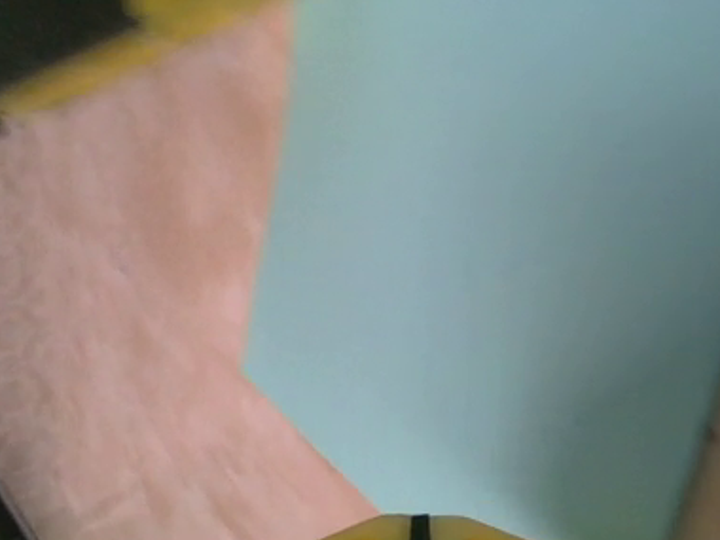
the point at (552, 65) further than 0.07 metres from cam
Options: Yes | No
Answer:
Yes
Is the point at (580, 510) or the point at (137, 273) the nearer one?
Options: the point at (580, 510) | the point at (137, 273)
Answer:
the point at (580, 510)
In terms of distance to the camera, which is greater: the point at (93, 270) or the point at (465, 71)?
Options: the point at (93, 270) | the point at (465, 71)
Answer:
the point at (93, 270)
What's the distance to the point at (10, 27) from the camera position?
Options: 0.455 metres | 0.045 metres | 0.210 metres | 0.097 metres
Answer:
0.097 metres
Camera-to-point at (241, 207) range?
Options: 0.648 metres | 0.166 metres | 0.328 metres
Answer:
0.166 metres
